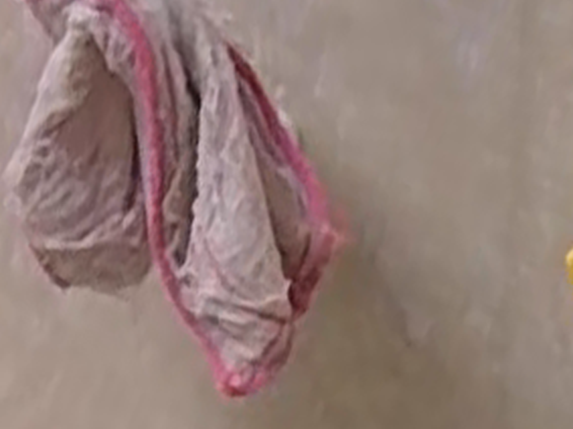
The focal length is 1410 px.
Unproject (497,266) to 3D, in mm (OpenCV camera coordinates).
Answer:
(73, 18, 499)

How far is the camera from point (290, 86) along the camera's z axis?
0.490 m

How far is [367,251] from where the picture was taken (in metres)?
0.500

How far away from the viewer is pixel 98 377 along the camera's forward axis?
0.567 m

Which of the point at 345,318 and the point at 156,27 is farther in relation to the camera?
the point at 345,318

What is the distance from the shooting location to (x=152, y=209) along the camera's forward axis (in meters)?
0.443

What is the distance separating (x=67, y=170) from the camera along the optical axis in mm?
449

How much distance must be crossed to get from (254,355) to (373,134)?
3.76 inches

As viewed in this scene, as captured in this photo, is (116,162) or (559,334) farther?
(559,334)

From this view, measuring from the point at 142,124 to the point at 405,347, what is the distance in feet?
0.477

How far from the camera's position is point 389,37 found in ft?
1.541

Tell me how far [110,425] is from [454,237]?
0.563ft

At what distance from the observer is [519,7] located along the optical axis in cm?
45.8

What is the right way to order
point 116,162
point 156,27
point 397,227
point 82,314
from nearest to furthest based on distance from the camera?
point 156,27
point 116,162
point 397,227
point 82,314

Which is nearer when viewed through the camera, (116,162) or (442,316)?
(116,162)

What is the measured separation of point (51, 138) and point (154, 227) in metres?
0.043

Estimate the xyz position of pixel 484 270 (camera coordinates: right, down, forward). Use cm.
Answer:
(6.9, 1.9, 49.9)

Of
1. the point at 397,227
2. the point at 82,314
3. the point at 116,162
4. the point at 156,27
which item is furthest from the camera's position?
the point at 82,314

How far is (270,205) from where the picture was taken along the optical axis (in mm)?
442

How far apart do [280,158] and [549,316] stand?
0.406 ft

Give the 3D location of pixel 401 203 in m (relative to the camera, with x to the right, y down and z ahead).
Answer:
(0.040, -0.004, 0.493)

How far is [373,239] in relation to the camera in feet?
1.635
